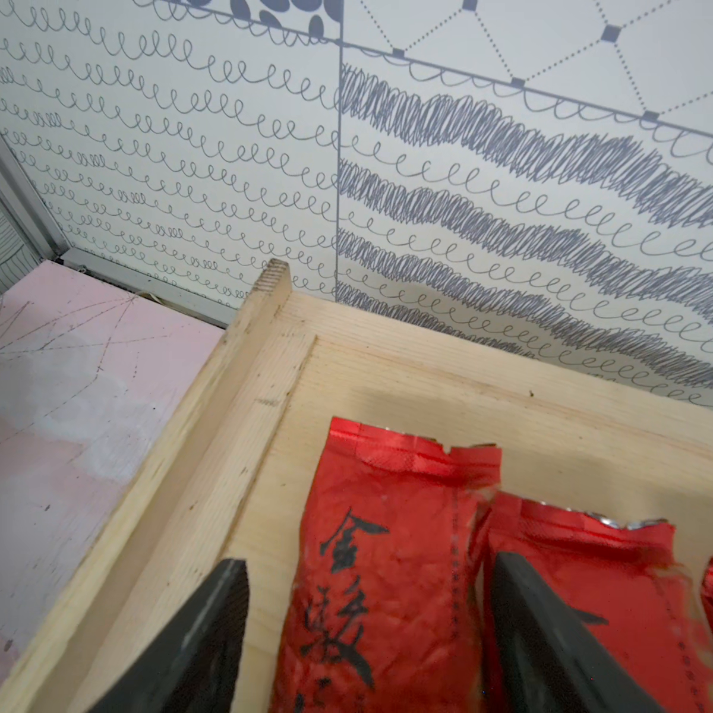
the red tea bag @ (611,570) side relative to gripper (left/right): Right.
TCP line-up move for the red packet @ (381,640): Right 0.3 cm and down 0.2 cm.
